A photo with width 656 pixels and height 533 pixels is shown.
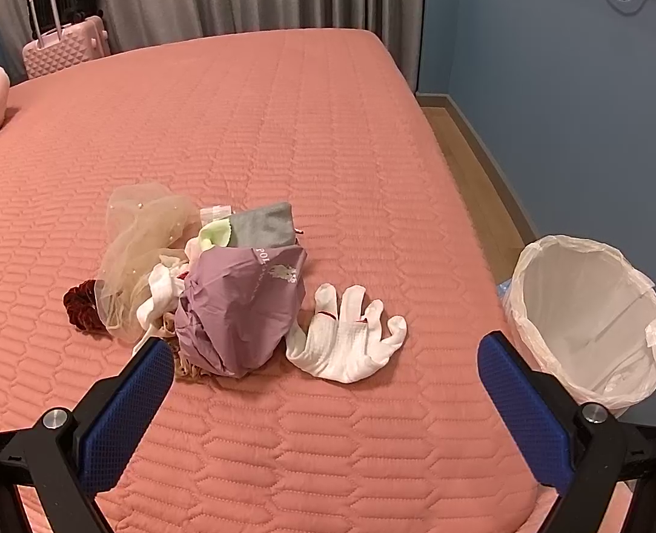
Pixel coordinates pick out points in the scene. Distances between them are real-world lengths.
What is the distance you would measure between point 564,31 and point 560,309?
2.728 ft

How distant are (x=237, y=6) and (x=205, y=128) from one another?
1301 mm

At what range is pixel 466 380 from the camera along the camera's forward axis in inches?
13.55

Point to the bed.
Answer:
(258, 125)

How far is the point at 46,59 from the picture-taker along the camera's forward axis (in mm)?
1280

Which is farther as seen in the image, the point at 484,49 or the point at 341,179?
the point at 484,49

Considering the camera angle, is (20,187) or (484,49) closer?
(20,187)

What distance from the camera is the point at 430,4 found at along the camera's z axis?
1474 millimetres

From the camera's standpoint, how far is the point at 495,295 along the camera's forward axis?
0.41m

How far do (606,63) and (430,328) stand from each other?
84.1 cm

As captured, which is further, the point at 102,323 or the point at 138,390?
the point at 102,323

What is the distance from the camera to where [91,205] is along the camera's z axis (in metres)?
0.53

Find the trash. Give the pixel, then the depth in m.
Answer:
(221,288), 0.293 m

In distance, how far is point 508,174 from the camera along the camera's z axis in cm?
129.0

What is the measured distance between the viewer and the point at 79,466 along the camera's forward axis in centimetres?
6.0

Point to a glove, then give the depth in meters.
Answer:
[349, 343], 0.357 meters

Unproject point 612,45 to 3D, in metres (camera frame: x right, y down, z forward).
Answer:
(0.702, -0.508, 0.578)

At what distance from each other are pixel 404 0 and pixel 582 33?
1116mm

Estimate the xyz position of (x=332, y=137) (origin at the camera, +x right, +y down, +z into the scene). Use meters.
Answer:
(0.009, -0.231, 0.641)

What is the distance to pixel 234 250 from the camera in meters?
0.30
